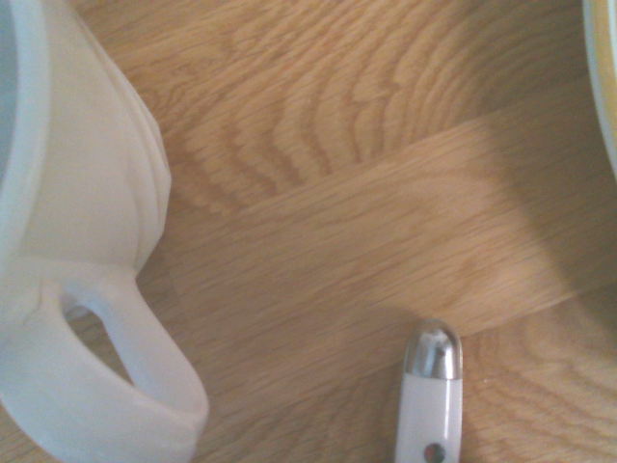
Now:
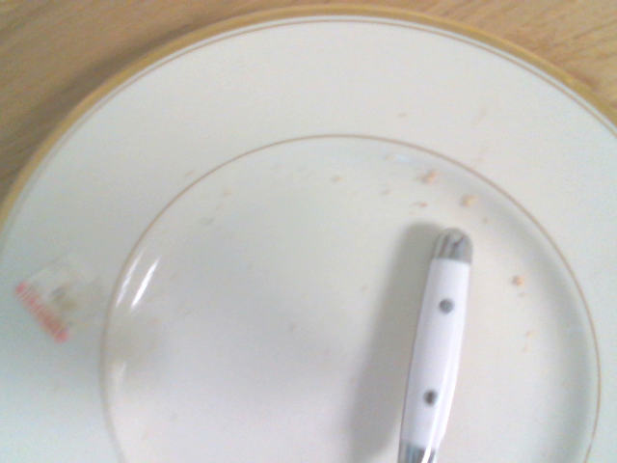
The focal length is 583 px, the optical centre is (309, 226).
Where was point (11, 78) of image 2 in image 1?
out of view
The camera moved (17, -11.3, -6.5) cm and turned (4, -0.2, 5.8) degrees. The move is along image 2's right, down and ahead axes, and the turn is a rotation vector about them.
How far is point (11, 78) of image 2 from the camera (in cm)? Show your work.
Match in image 1: out of view, so can't triangulate
Depth by eye ≈ 20.9 cm
